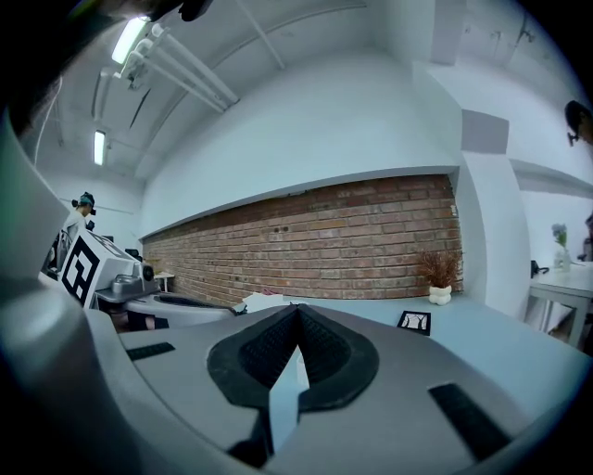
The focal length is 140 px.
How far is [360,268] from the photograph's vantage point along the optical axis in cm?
73.8

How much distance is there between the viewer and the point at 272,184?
34.02 inches

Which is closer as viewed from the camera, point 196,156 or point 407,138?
point 407,138

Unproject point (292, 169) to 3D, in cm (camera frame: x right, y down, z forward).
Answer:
(-3.8, -41.5, 82.2)

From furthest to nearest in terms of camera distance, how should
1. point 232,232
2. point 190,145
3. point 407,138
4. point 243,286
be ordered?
point 190,145
point 232,232
point 243,286
point 407,138

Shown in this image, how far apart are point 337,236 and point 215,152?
1467 millimetres

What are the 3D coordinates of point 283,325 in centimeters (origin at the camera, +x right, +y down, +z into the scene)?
(-1.0, 6.1, 8.6)

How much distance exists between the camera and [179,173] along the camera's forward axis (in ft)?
5.157

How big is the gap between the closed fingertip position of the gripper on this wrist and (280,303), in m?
0.612

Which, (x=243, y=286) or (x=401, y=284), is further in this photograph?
(x=243, y=286)

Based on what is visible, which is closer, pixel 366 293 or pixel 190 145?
pixel 366 293

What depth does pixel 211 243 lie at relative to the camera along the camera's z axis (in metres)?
1.256

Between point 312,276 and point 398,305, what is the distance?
1.629 ft

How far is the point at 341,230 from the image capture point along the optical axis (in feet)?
2.642

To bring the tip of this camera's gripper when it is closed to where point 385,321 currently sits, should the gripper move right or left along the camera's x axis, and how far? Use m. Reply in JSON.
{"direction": "right", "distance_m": 0.345}

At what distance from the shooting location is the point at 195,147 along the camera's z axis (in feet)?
4.824

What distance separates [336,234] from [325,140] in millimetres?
584

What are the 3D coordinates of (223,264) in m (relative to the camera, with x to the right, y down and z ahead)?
(-0.667, 0.258, 1.156)

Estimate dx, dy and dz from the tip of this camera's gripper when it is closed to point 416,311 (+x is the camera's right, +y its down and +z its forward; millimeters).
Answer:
(515, 271, 348)

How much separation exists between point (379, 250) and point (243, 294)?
3.369ft

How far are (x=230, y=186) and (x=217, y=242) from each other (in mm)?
541

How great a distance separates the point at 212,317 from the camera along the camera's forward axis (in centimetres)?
10.6

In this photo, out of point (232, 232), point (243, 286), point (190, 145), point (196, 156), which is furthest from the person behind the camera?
point (190, 145)

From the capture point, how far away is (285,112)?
921mm

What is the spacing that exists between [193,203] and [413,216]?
6.134ft

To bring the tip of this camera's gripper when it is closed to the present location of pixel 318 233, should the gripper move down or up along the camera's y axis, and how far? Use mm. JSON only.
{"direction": "up", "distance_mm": 70}

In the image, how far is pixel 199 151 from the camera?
1.394 metres
